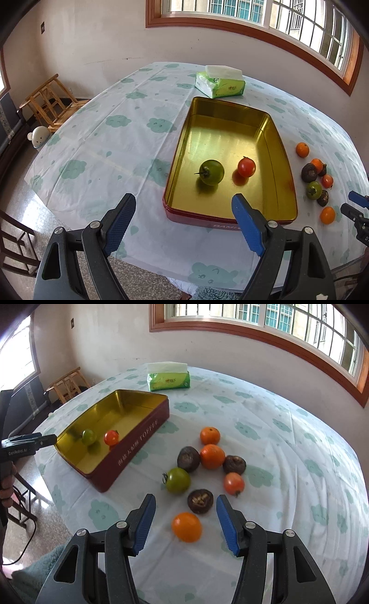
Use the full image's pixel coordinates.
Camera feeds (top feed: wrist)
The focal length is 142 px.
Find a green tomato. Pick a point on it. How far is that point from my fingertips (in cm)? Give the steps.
Where the fingertips would meet: pixel (183, 194), depth ≈ 13.1 cm
Green tomato: pixel (211, 172), depth ≈ 18.8 cm
Ahead = object depth - fingertip depth = 18.8 - 13.1 = 5.7 cm
Right of the fingertips ≈ 3.8 cm
Down from the fingertips ≈ -1.4 cm
Straight-line distance = √(ahead² + right² + down²) = √(5.7² + 3.8² + (-1.4)²) = 7.0 cm
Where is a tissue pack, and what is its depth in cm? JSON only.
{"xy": [220, 85], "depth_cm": 34.9}
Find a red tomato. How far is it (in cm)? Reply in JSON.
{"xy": [246, 166], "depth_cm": 20.3}
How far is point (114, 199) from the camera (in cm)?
18.6
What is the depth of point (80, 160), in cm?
22.3
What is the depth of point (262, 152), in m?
0.257
